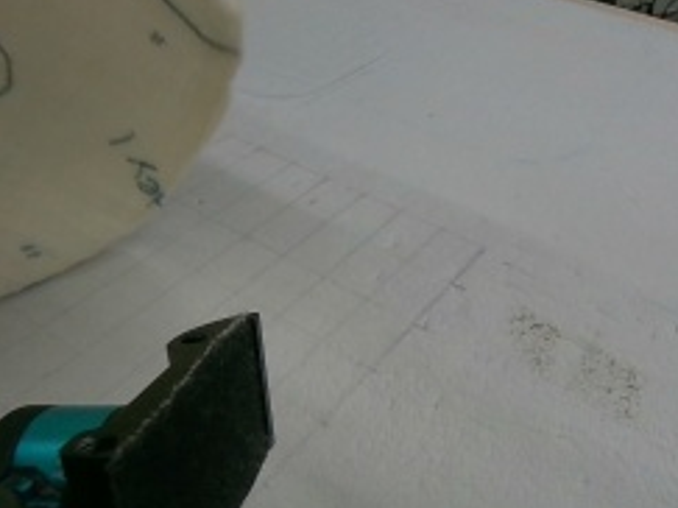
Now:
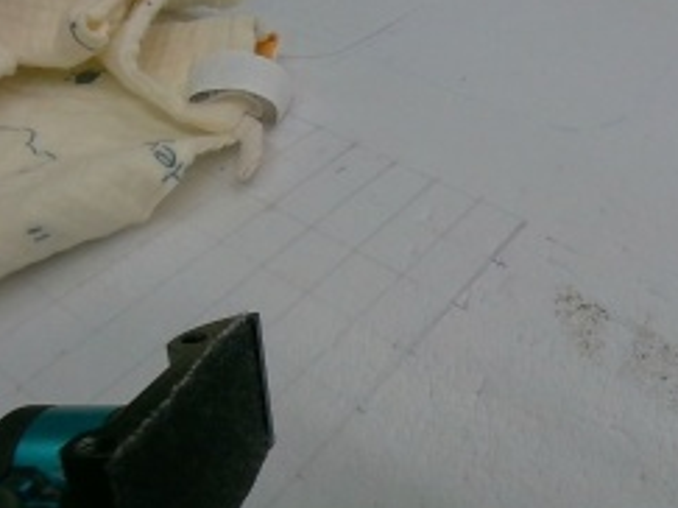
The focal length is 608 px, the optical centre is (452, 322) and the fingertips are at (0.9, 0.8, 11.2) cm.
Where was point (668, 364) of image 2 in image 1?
[613, 377]
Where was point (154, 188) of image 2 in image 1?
[140, 212]
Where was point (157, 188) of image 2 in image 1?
[142, 212]
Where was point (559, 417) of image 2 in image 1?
[510, 427]
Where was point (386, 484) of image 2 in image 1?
[346, 491]
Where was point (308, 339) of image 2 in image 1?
[278, 359]
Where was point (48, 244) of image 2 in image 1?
[41, 262]
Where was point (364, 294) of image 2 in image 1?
[331, 317]
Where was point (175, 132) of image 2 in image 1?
[159, 160]
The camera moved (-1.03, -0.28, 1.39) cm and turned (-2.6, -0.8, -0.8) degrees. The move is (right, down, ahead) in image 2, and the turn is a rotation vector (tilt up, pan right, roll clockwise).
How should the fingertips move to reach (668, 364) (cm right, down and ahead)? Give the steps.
In image 1: (613, 377)
Lens distortion: small
Without the rotation = (613, 377) rotated by (2.6, 0.8, 0.8) degrees = (621, 352)
Shift in x = 621 − 668 = -47 px
Pixels from centre = 621 − 452 = 169 px
Depth = (focal length × move right − pixels from centre × move ahead) / shift = (608 × (-1.03) − 169 × 1.39) / (-47) = (-626.24 − 234.91) / (-47) = -861.15 / (-47) = 18.3 cm
Right of the camera = (x − centre x) × depth / focal length = (668 − 452) × 18.3 / 608 = 6.5 cm
Down from the camera = (y − centre y) × depth / focal length = (364 − 322) × 18.3 / 608 = 1.3 cm
Offset = (right, down, depth) − fingertips = (6.5, 1.3, 18.3) − (0.9, 0.8, 11.2) = (5.6, 0.5, 7.1) cm
Would closing now pinch that exact spot? no
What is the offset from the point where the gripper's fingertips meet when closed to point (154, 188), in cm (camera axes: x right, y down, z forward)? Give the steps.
In image 1: (140, 212)
Lens distortion: small
Without the rotation = (140, 212) rotated by (2.6, 0.8, 0.8) degrees = (150, 180)
Shift in y = 180 − 188 = -8 px, too small to triangulate
Depth by eye ≈ 20.4 cm
Right of the camera = (x − centre x) × depth / focal length = (154 − 452) × 20.4 / 608 = -10.0 cm
Down from the camera = (y − centre y) × depth / focal length = (188 − 322) × 20.4 / 608 = -4.5 cm
Offset = (right, down, depth) − fingertips = (-10.0, -4.5, 20.4) − (0.9, 0.8, 11.2) = (-10.9, -5.3, 9.2) cm
Would closing now pinch that exact spot? no
